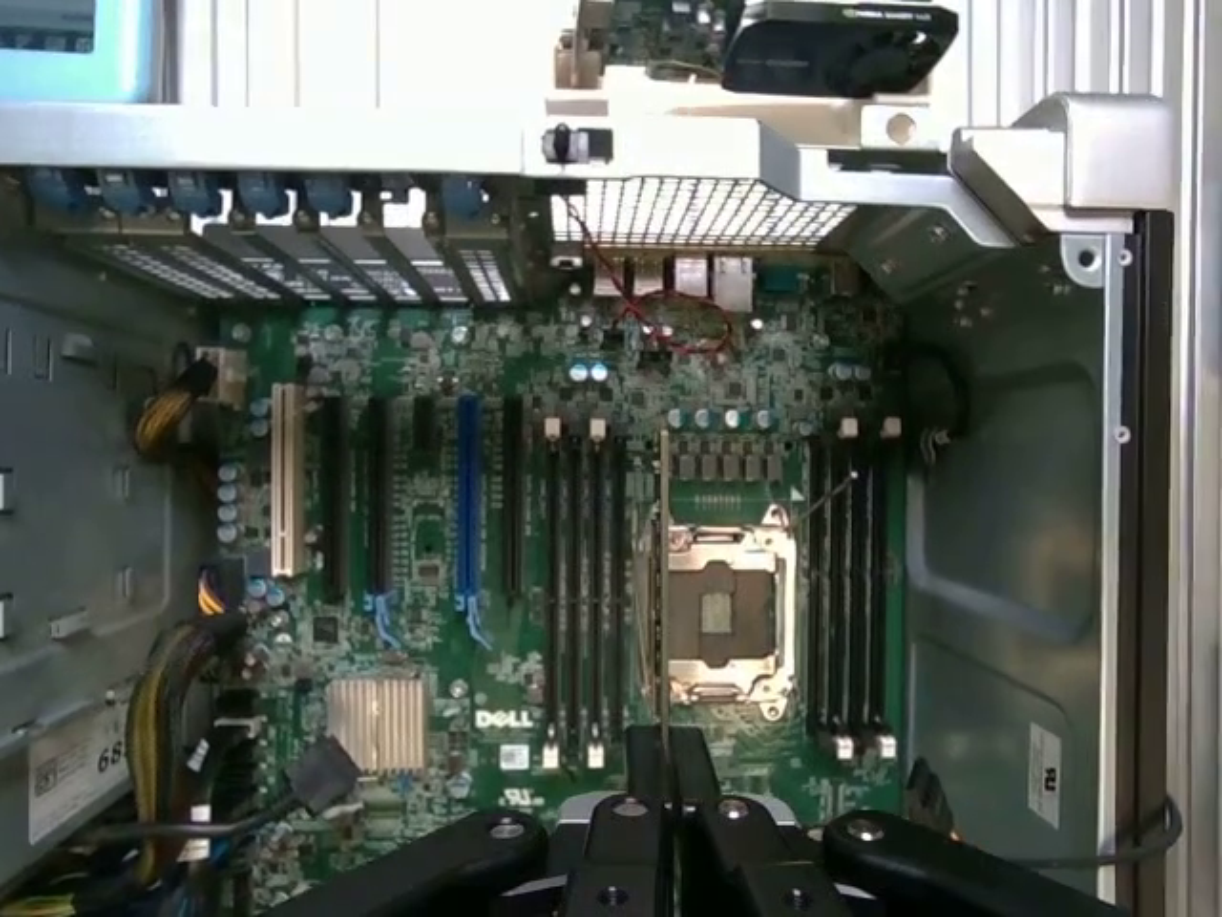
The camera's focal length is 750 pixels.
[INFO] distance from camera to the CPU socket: 14.0 in.
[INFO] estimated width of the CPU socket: 2.5 in.
